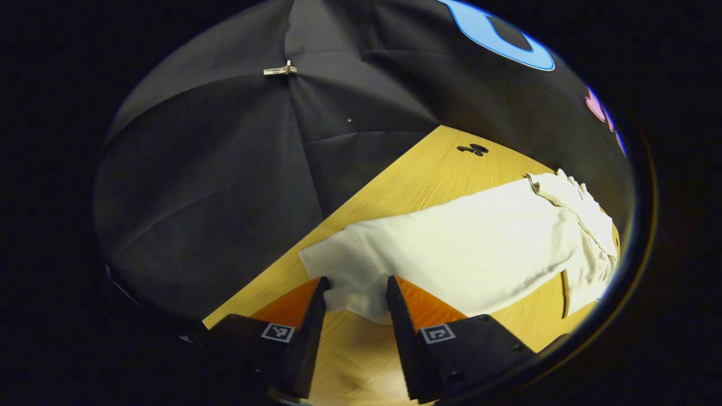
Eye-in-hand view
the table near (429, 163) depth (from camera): 13in.
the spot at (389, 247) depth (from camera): 7in.
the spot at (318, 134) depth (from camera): 20in.
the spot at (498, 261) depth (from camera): 6in.
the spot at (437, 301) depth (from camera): 4in.
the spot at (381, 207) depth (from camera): 9in.
